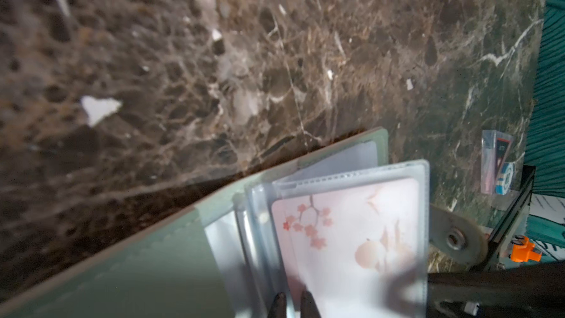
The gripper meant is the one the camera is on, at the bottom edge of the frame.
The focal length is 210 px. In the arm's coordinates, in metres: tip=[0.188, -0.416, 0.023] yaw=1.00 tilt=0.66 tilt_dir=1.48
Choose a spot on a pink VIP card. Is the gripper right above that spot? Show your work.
Pink VIP card: at (347, 233)
Going straight down, the gripper lands at: (279, 294)
Offset right in the picture ≈ 0.017 m
Offset up in the picture ≈ 0.033 m
Picture right, in the arm's axes = (cos(yaw), sin(yaw)) = (cos(1.00), sin(1.00)) = (0.540, 0.841)
Picture up, in the arm's axes = (-sin(yaw), cos(yaw)) = (-0.841, 0.540)
Move = offset right * picture right + offset up * picture up = 0.017 * (0.540, 0.841) + 0.033 * (-0.841, 0.540) = (-0.019, 0.032) m
Target = tip + move = (0.188, -0.416) + (-0.019, 0.032) = (0.169, -0.384) m
Length of the move = sqrt((-0.019)^2 + 0.032^2) = 0.037 m
Lined up (within 0.02 m)? 0.037 >= 0.02, so no
